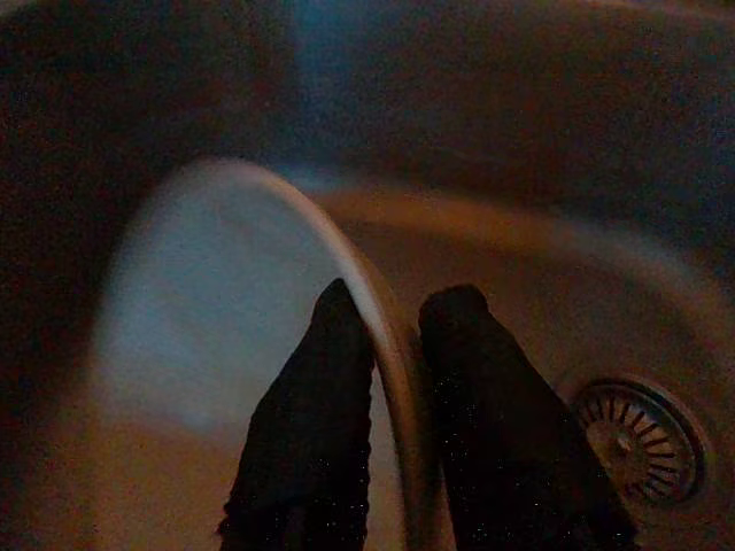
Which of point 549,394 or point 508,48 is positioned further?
point 508,48

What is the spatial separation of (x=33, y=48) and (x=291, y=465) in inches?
9.24

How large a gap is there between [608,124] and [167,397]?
0.974 ft

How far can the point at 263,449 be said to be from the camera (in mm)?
60

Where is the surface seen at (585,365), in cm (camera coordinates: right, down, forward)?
(14.9, 6.6, 30.5)

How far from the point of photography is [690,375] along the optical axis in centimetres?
29.6

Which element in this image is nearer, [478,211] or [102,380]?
[102,380]

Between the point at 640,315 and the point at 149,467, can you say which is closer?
the point at 149,467

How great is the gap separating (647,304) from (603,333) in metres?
0.040

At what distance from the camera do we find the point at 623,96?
0.281 m

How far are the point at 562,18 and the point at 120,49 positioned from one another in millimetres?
246

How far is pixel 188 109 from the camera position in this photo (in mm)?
286

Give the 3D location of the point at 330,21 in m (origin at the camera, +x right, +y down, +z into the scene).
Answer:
(-0.021, -0.151, 0.281)

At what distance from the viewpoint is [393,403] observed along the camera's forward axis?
7.4cm

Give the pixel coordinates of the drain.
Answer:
(637, 454)

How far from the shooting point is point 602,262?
1.103 ft

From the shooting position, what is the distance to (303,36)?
0.287m

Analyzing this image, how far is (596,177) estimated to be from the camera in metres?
0.317
